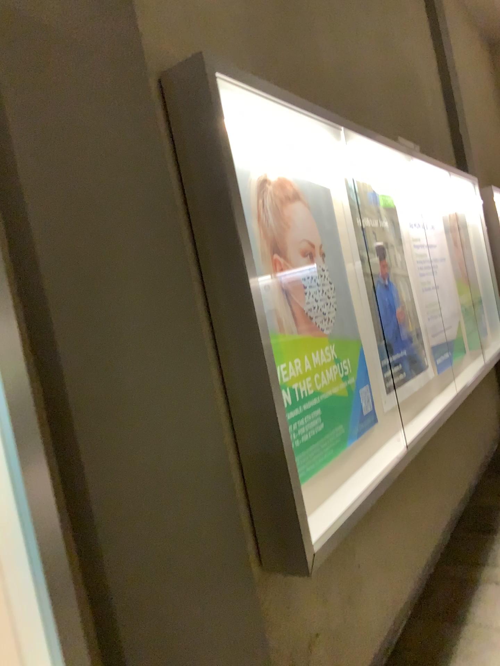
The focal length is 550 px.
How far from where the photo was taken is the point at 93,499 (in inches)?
43.0

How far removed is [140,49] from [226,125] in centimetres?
37

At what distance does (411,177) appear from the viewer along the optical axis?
332 centimetres

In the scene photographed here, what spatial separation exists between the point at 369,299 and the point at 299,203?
68 cm

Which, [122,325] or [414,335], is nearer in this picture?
[122,325]

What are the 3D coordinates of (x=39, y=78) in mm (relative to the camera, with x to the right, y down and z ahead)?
(-431, -510, 1138)

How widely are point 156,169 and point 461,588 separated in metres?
2.40

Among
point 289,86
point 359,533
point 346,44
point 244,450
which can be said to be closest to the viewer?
point 244,450

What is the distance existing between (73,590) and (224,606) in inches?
19.8

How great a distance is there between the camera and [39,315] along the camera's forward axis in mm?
1089

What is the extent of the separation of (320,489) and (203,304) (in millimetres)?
825

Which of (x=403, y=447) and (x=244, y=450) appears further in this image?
(x=403, y=447)

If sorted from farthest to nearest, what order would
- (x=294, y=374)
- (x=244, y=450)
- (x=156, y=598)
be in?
(x=294, y=374)
(x=244, y=450)
(x=156, y=598)

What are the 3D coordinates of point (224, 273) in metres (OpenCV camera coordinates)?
(-0.07, -0.15, 1.56)

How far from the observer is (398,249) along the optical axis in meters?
3.06

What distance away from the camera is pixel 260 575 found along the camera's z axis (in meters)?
1.67

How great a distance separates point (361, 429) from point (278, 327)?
2.52 ft

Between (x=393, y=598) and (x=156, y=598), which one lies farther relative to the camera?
(x=393, y=598)

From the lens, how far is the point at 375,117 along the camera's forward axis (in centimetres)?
335

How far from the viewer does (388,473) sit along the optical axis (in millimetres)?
2209

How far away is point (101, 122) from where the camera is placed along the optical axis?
4.16ft

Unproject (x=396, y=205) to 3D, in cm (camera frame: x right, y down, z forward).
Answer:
(83, -68, 311)

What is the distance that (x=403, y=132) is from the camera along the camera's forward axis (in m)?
3.83
